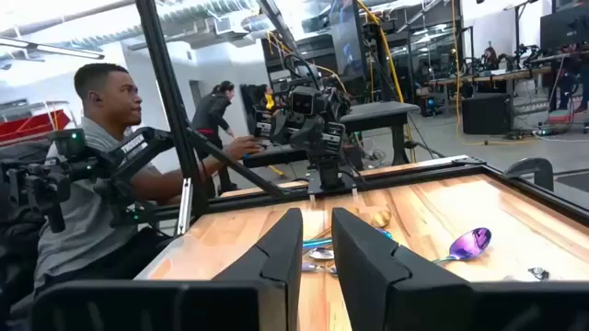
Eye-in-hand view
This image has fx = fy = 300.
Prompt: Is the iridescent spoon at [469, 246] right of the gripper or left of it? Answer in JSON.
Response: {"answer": "right"}

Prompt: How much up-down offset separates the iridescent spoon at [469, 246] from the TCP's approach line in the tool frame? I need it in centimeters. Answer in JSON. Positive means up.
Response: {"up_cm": -19.2}

